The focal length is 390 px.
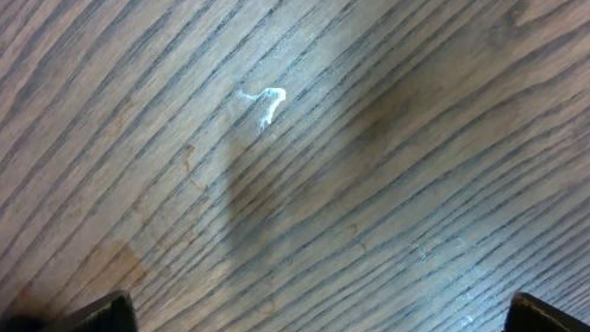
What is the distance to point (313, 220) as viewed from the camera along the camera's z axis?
0.543 ft

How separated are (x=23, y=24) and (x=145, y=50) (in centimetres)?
5.1

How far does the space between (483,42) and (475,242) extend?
0.267 ft

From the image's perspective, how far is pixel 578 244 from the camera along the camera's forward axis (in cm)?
15.4

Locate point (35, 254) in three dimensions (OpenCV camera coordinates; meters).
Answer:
(-0.121, 0.041, 0.186)

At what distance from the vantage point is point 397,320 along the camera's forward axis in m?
0.171

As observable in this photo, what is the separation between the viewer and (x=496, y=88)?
14.5 centimetres

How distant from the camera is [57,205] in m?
0.179

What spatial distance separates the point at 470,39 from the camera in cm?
14.2

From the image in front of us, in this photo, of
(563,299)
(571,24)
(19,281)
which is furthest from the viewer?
(19,281)

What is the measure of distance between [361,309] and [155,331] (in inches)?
3.89

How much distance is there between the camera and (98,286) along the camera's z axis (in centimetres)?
18.6

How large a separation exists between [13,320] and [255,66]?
6.81 inches

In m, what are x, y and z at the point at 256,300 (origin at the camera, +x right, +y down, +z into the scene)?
(-0.017, 0.062, 0.177)

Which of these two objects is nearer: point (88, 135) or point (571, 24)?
point (571, 24)

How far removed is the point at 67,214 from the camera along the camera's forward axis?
17.9cm

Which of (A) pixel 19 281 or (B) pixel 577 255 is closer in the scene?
(B) pixel 577 255

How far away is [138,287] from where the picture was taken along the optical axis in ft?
0.601

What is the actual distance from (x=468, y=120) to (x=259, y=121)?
0.273ft

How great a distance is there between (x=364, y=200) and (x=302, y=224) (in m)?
0.028

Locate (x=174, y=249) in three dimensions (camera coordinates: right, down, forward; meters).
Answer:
(-0.054, 0.038, 0.176)

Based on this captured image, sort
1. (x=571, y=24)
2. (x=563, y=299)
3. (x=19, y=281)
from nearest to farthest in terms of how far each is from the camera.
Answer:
(x=571, y=24), (x=563, y=299), (x=19, y=281)
